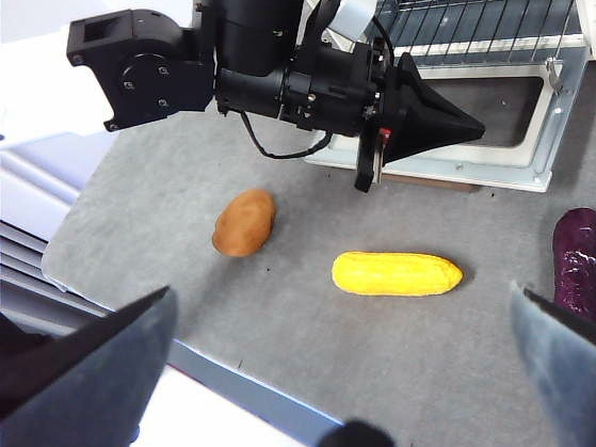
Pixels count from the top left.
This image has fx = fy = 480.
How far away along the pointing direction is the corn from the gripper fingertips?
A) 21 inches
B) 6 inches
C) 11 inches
C

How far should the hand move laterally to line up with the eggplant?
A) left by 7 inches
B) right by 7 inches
B

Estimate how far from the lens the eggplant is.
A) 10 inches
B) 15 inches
B

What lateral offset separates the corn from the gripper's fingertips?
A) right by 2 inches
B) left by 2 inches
A

